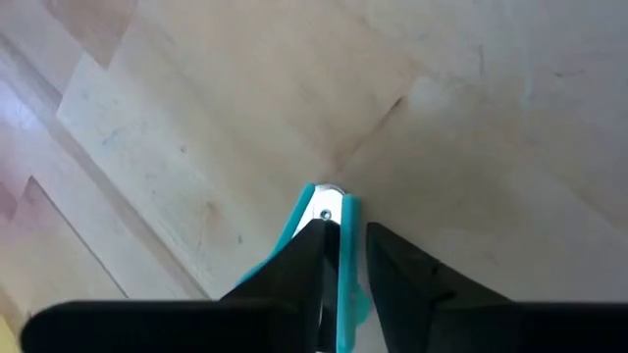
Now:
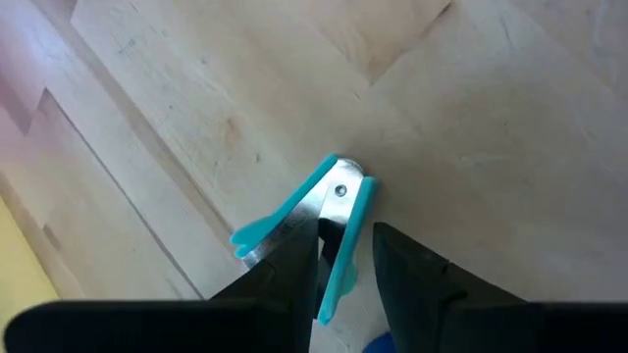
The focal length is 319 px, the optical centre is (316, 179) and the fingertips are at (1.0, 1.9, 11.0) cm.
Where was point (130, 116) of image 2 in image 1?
[116, 202]
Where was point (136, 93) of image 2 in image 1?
[120, 180]
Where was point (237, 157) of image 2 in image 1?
[220, 239]
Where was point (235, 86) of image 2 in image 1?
[212, 173]
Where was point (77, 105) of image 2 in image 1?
[63, 192]
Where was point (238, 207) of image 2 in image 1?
[224, 287]
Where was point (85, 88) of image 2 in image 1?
[71, 176]
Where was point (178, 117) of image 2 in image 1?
[161, 201]
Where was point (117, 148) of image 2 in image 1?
[103, 233]
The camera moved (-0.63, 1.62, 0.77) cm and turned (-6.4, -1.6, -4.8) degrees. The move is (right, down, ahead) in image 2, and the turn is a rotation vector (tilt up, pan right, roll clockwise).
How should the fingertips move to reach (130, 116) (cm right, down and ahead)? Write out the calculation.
Same point in image 1: (116, 202)
Lens distortion: small
With the camera's turn undone = (116, 202) rotated by (6.4, 1.6, 4.8) degrees = (128, 150)
Shift in y = 150 − 116 = 34 px
Pixels from centre = 150 − 179 = -29 px
Depth = (focal length × move down − pixels from centre × move ahead) ÷ shift = (319 × 1.62 − (-29) × 0.77) ÷ 34 = (516.78 − (-22.33)) ÷ 34 = 539.11 ÷ 34 = 15.9 cm
Right of the camera = (x − centre x) × depth ÷ focal length = (130 − 316) × 15.9 ÷ 319 = -9.3 cm
Down from the camera = (y − centre y) × depth ÷ focal length = (116 − 179) × 15.9 ÷ 319 = -3.1 cm
From the fingertips = (right, down, depth) − fingertips = (-9.3, -3.1, 15.9) − (1.0, 1.9, 11.0) = (-10.3, -5.0, 4.9) cm
Between the fingers? no
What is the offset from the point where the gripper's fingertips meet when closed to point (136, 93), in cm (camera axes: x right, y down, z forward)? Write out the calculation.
Same point in image 1: (120, 180)
Lens distortion: small
With the camera's turn undone = (120, 180) rotated by (6.4, 1.6, 4.8) degrees = (133, 129)
Shift in y = 129 − 93 = 36 px
Pixels from centre = 129 − 179 = -50 px
Depth = (focal length × move down − pixels from centre × move ahead) ÷ shift = (319 × 1.62 − (-50) × 0.77) ÷ 36 = (516.78 − (-38.5)) ÷ 36 = 555.28 ÷ 36 = 15.4 cm
Right of the camera = (x − centre x) × depth ÷ focal length = (136 − 316) × 15.4 ÷ 319 = -8.7 cm
Down from the camera = (y − centre y) × depth ÷ focal length = (93 − 179) × 15.4 ÷ 319 = -4.2 cm
From the fingertips = (right, down, depth) − fingertips = (-8.7, -4.2, 15.4) − (1.0, 1.9, 11.0) = (-9.7, -6.1, 4.4) cm
Between the fingers? no
